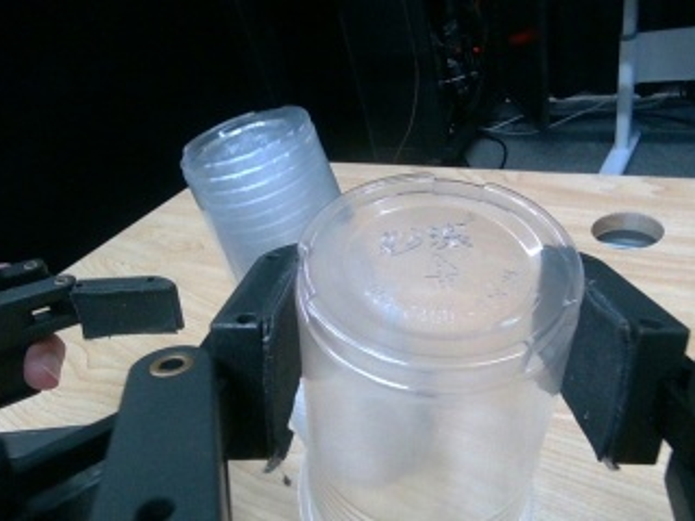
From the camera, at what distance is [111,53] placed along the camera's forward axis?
1.075 m

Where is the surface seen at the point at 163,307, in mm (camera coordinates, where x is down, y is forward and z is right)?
(20, 203, -77)

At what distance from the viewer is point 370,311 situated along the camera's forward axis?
7.9cm

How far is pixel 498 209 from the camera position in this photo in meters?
0.092

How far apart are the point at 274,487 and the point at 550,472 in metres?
0.146

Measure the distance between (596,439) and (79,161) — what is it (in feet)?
3.863

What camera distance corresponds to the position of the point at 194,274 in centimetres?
47.4

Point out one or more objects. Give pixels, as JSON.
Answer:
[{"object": "single clear cup", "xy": [435, 326]}]

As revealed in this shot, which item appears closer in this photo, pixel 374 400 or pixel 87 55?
pixel 374 400

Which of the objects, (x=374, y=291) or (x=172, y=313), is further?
(x=172, y=313)

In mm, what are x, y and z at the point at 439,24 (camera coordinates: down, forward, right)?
(-894, 1764, 351)

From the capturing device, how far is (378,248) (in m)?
0.090

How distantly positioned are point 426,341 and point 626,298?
0.035 metres

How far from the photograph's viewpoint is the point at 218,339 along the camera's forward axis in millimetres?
72

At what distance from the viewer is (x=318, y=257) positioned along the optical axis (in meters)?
0.088

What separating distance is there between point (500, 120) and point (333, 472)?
2.141 m

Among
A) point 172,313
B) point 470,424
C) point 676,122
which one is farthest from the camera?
point 676,122

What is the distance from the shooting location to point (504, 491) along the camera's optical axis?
0.289 ft
